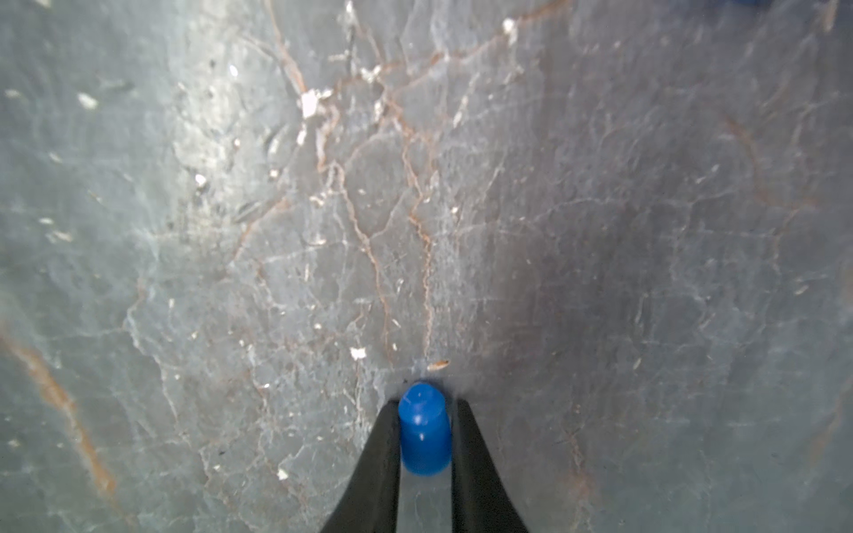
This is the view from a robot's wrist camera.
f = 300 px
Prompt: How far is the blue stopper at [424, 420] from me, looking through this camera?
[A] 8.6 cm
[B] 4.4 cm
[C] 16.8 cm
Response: [A]

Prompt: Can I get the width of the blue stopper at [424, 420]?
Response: 1.5 cm.

